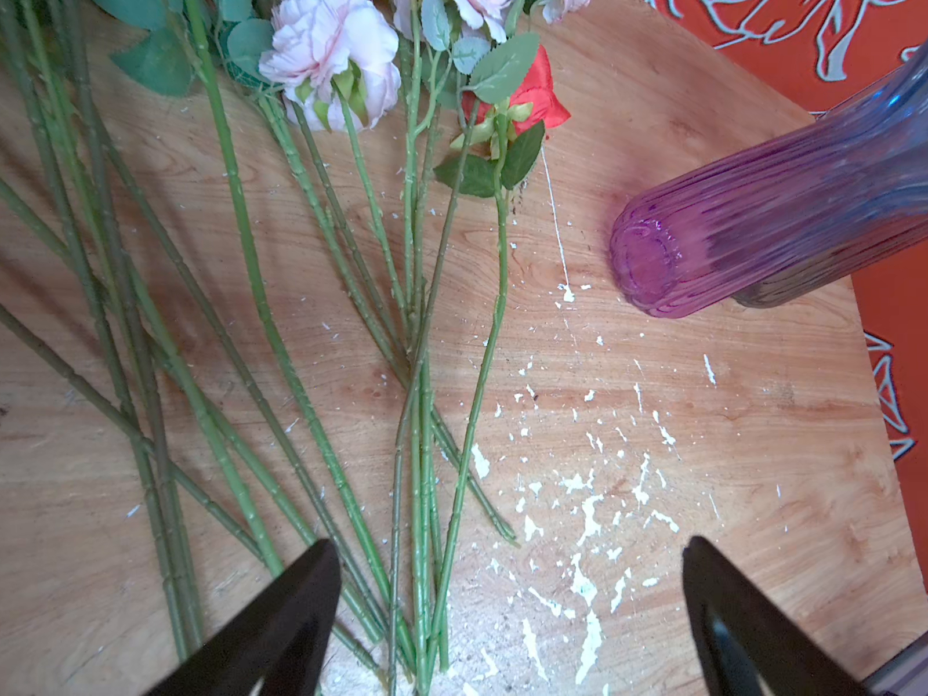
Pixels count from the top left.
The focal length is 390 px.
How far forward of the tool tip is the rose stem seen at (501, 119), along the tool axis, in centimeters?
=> 24.6
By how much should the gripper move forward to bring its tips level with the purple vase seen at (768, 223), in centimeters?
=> 20.0
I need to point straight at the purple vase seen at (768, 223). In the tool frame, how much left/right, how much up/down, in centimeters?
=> 17.4 right / 3.4 up
